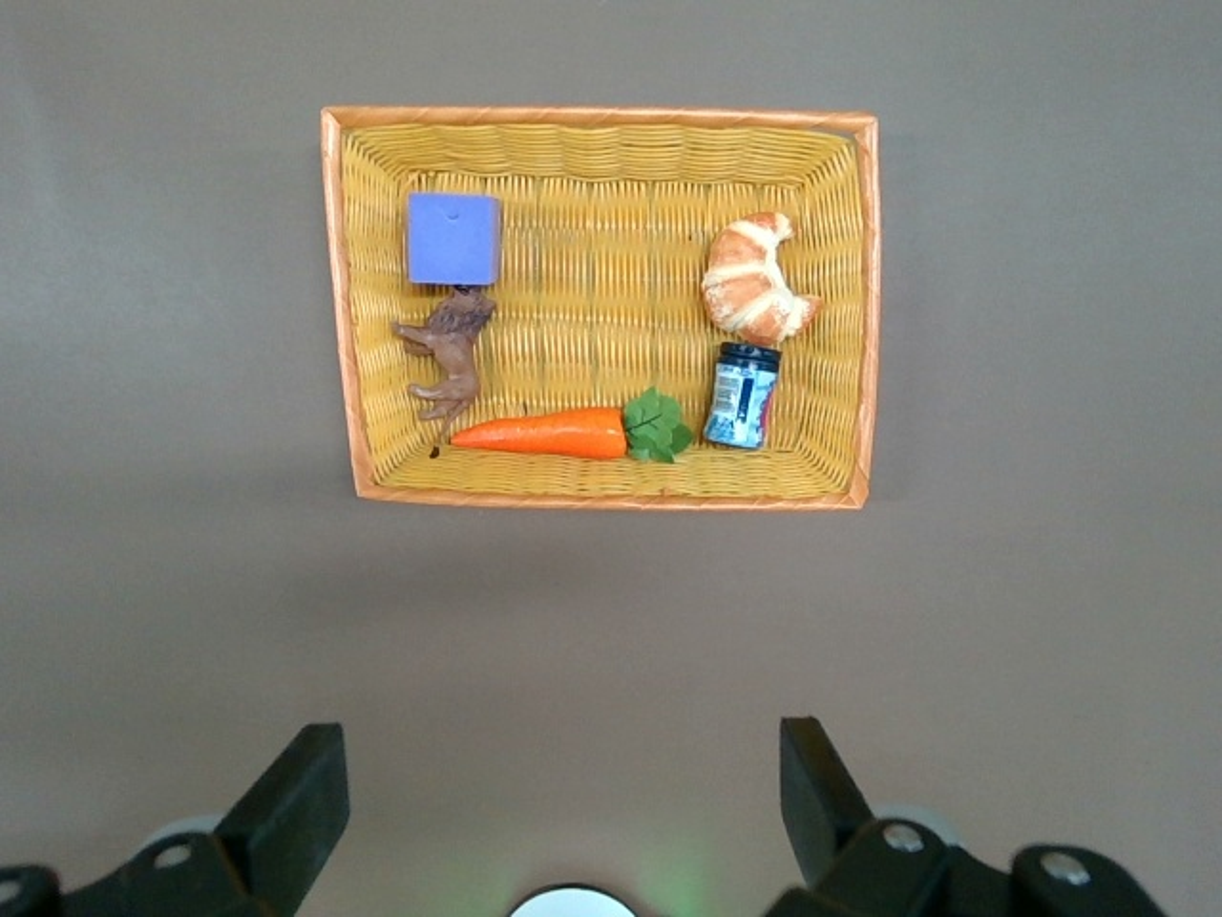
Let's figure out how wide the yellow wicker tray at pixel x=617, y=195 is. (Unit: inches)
Roughly 15.5 inches.

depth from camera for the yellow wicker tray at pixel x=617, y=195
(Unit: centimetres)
Looks like 57.7 centimetres.

